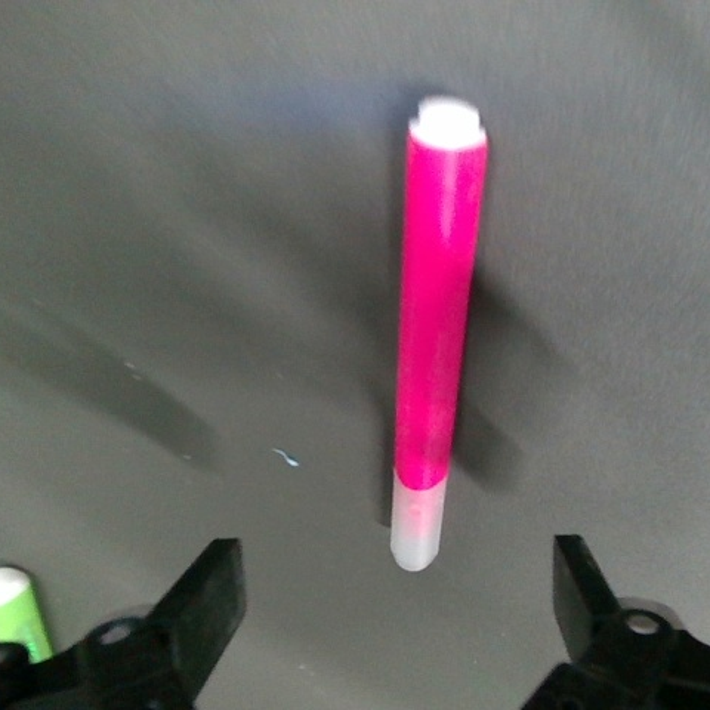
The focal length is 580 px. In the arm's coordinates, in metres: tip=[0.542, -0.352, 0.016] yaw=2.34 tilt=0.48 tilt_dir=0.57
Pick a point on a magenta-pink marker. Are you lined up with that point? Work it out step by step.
Magenta-pink marker: pixel (440, 326)
Going straight down, the gripper lands at: (406, 544)
Error right in the picture: about 0.011 m
Error up in the picture: about 0.078 m
Picture right, in the arm's axes = (cos(yaw), sin(yaw)) = (cos(2.34), sin(2.34)) = (-0.696, 0.718)
Picture up, in the arm's axes = (-sin(yaw), cos(yaw)) = (-0.718, -0.696)
Move = error right * picture right + error up * picture up = 0.011 * (-0.696, 0.718) + 0.078 * (-0.718, -0.696) = (-0.064, -0.046) m
Target = tip + move = (0.542, -0.352) + (-0.064, -0.046) = (0.478, -0.398) m
Length of the move = sqrt((-0.064)^2 + (-0.046)^2) = 0.079 m
Lined up (within 0.02 m)? 0.079 >= 0.02, so no
